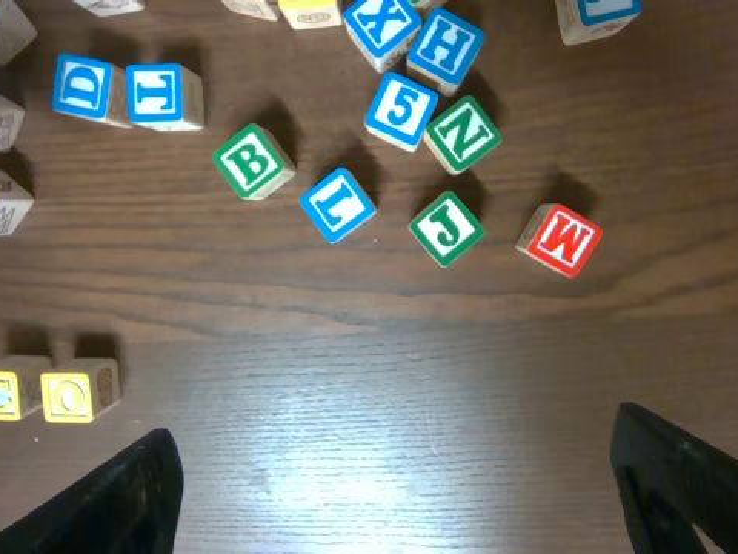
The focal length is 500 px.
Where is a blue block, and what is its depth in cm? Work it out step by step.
Pixel: (339, 206)
Opposite edges: (320, 182), (355, 229)
Apparent size = √((355 - 320)² + (229 - 182)²) = 59 px
Actual size ≈ 3.1 cm
Depth = focal length × actual size / apparent size = 500 × 3.1 / 59 = 26.3 cm
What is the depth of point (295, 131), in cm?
29.3
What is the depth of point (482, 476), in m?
0.314
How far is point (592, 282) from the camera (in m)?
0.295
